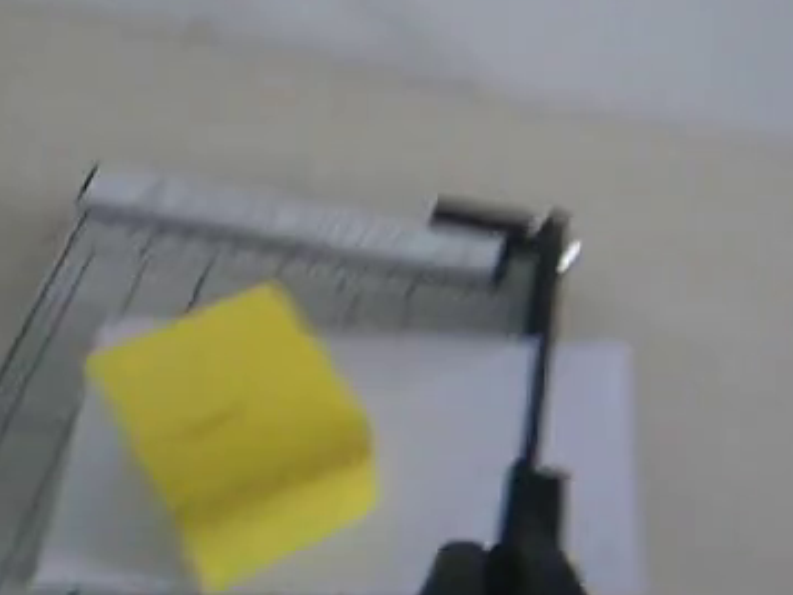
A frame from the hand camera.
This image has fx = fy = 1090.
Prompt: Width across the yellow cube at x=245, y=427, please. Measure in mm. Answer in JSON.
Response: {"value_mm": 59}

